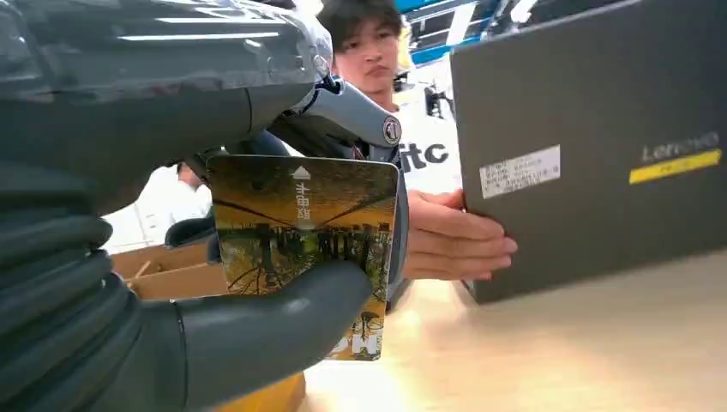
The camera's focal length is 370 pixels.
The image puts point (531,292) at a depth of 361 millimetres.
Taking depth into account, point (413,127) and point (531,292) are 628 millimetres apart.
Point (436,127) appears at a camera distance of 919 millimetres.
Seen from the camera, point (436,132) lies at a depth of 914 millimetres.
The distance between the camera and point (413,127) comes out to 918 millimetres.
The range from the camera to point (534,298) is 357 millimetres.
